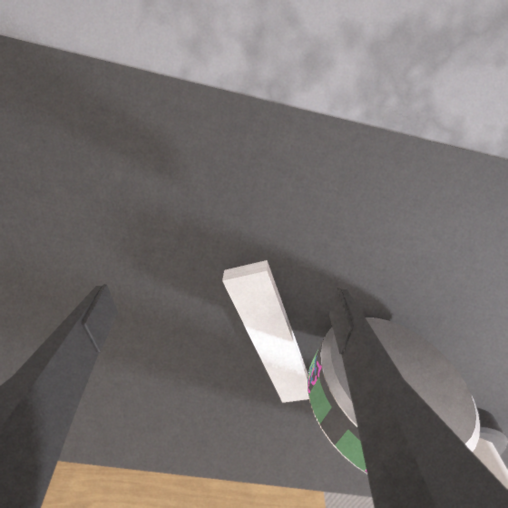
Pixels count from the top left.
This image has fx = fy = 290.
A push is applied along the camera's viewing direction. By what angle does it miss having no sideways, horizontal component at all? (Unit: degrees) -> 36
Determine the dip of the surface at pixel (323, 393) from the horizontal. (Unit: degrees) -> 76
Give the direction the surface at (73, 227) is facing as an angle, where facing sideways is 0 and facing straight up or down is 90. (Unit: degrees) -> 90
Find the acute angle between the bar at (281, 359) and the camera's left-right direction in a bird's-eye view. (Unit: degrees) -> 72
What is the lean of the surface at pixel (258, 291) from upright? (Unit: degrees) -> 90
